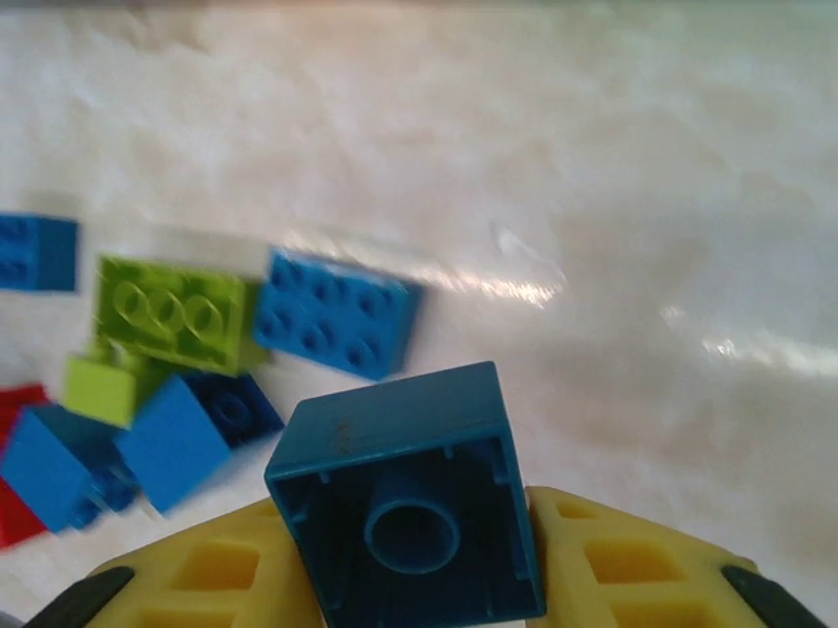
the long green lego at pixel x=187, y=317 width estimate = 3.3 cm
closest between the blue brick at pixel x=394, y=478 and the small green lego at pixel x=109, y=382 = the blue brick
